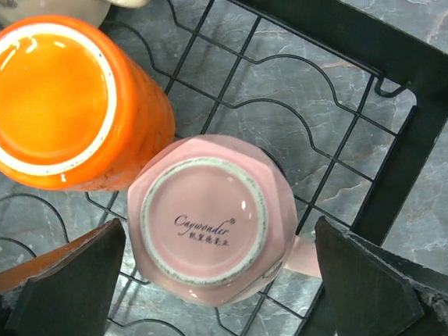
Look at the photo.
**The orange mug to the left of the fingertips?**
Yes.

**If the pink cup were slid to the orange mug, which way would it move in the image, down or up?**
Up.

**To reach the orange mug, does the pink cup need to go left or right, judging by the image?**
Left.

